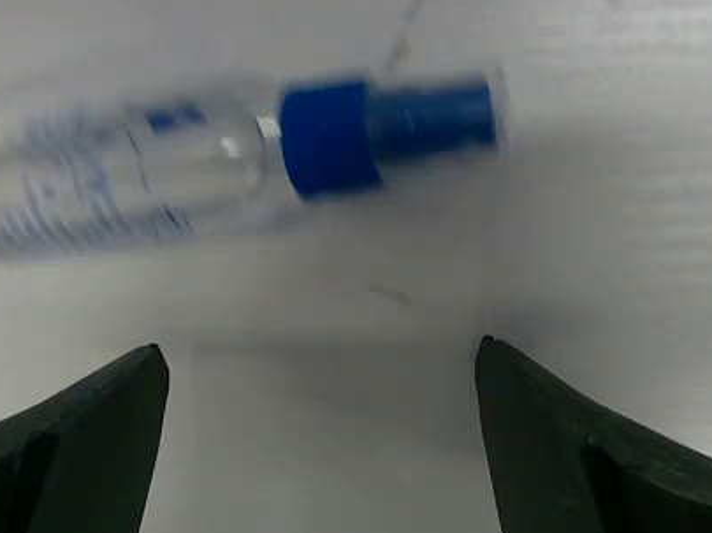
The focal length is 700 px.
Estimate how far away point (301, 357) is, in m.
0.164
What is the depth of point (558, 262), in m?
0.144
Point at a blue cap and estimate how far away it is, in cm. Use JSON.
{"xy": [347, 131], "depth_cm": 13.5}
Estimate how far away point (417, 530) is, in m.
0.165
